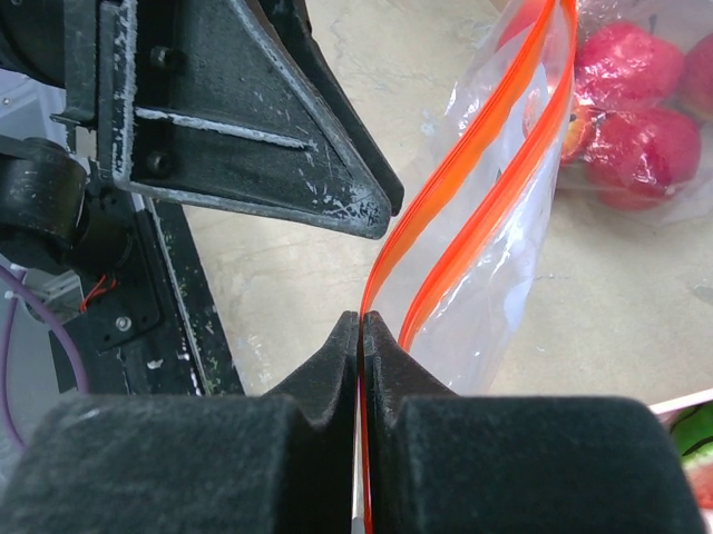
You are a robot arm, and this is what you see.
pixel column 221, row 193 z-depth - 0.14 metres
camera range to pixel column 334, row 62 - 0.47 metres
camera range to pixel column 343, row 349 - 0.10 metres
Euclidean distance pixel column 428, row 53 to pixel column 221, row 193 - 0.39 metres
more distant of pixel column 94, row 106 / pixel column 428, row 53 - pixel column 428, row 53
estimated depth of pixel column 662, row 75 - 0.32 metres
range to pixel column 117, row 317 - 0.41 metres
